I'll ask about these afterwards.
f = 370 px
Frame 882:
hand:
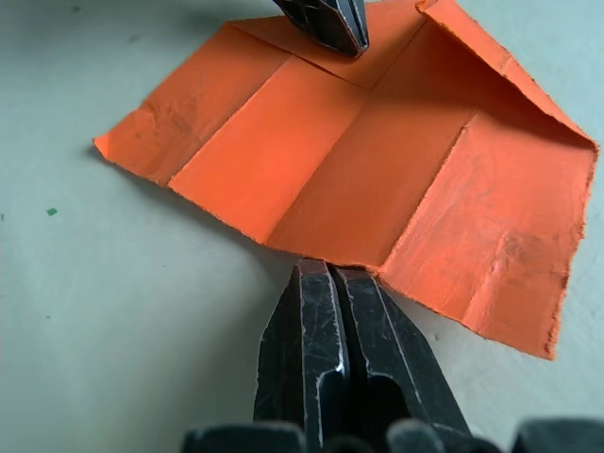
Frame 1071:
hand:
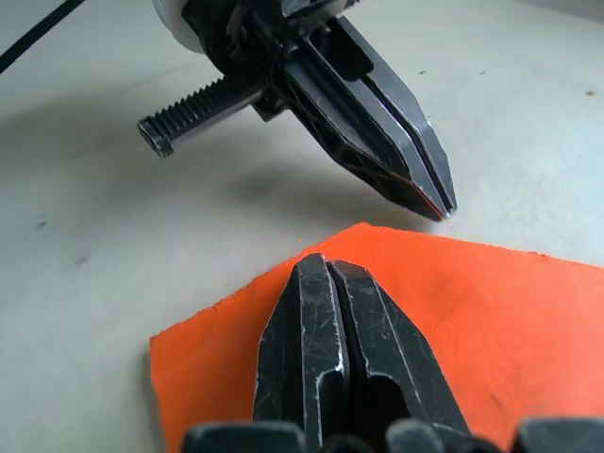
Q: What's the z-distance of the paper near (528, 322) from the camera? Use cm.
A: Somewhere near 9.8 cm.
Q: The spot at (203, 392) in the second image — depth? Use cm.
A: About 9.4 cm.
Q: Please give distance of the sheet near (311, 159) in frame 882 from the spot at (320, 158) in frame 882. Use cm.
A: About 0.3 cm apart.
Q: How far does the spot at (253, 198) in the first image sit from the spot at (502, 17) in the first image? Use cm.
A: It's about 13.5 cm.
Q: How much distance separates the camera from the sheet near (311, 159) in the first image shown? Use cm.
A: Somewhere near 12.1 cm.
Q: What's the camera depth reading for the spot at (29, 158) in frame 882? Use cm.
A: 12.4 cm or so.
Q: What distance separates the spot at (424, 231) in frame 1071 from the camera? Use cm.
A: Roughly 13.1 cm.
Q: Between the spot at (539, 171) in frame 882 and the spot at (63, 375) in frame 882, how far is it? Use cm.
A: roughly 14.3 cm
